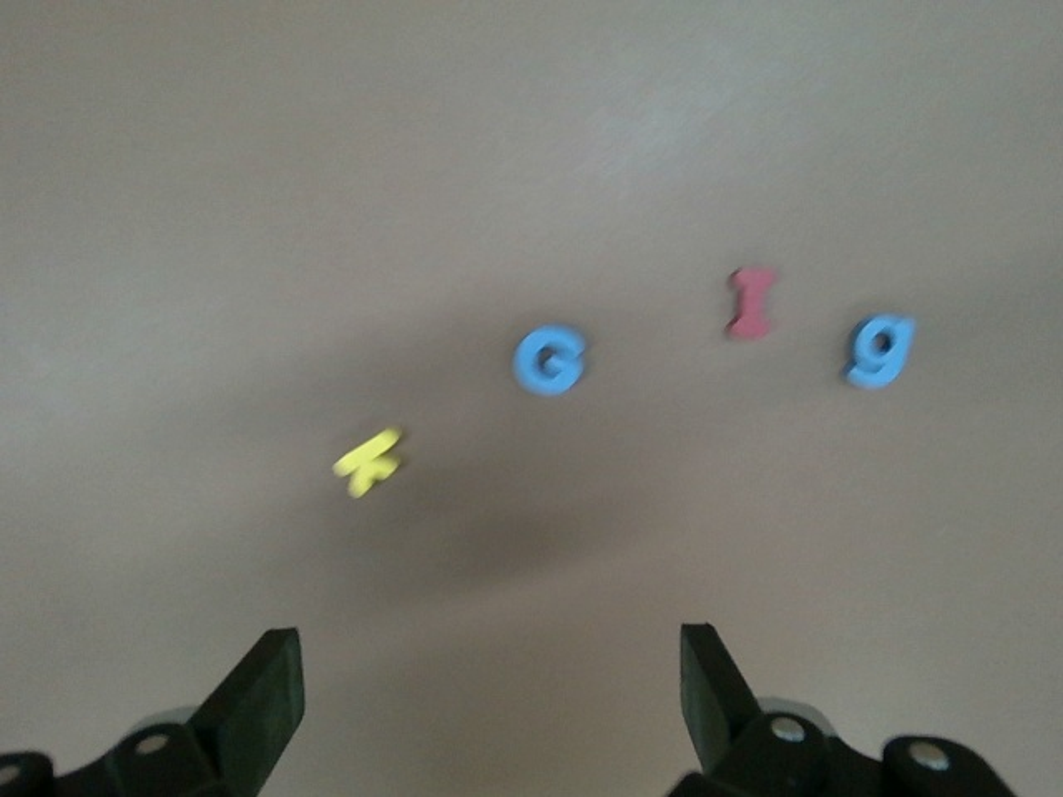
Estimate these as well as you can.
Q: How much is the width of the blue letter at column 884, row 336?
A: 2.6 cm
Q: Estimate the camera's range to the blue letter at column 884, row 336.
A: 29.7 cm
